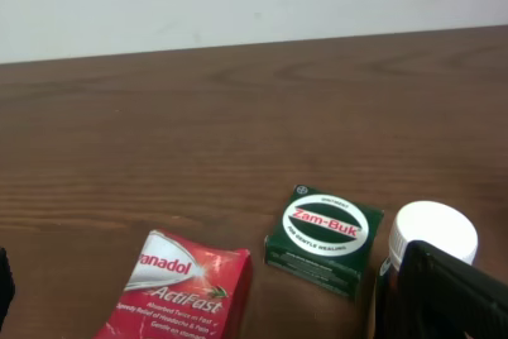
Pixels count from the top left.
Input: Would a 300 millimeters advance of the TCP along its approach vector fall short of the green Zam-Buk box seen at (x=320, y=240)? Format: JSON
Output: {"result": false}
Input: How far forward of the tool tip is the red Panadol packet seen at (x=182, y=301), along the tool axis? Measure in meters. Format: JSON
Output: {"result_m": 0.090}
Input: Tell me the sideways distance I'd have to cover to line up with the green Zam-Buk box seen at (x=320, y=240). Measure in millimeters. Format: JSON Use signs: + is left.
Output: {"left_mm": -83}
